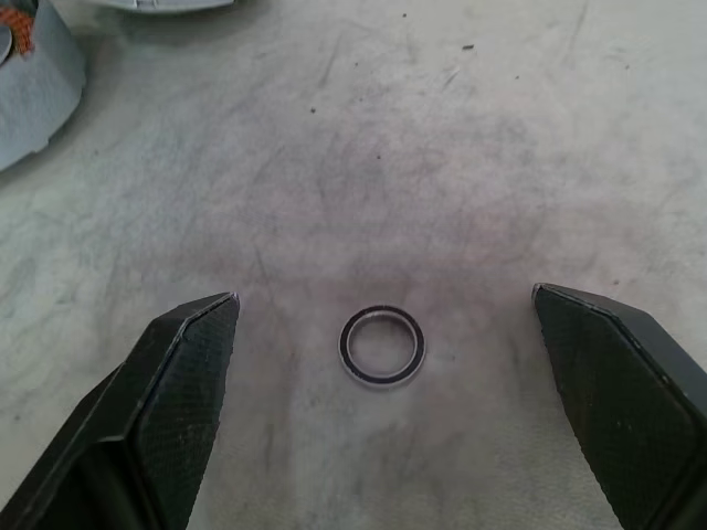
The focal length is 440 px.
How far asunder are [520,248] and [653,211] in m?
0.04

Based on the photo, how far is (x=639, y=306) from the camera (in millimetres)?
104

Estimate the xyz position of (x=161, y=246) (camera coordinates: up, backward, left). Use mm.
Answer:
(5, -122, 53)

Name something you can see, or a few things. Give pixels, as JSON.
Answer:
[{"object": "small metal ring", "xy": [382, 346]}]

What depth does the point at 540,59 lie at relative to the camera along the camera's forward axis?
0.15 meters

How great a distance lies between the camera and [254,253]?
4.70 inches

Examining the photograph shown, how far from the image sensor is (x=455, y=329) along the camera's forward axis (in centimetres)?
10.4

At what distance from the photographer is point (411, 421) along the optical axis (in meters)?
0.10

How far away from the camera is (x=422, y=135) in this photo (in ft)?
0.44

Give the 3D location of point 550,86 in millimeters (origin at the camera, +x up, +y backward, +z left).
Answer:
(57, -140, -65)

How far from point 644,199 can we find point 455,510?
9.4 centimetres

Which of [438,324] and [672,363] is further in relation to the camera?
[438,324]

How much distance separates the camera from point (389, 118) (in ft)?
0.46

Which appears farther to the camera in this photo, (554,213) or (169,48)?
(169,48)

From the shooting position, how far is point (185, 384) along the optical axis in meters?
0.07

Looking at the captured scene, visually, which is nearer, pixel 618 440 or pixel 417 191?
pixel 618 440

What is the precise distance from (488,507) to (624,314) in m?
0.05

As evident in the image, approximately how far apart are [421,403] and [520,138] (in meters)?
0.08
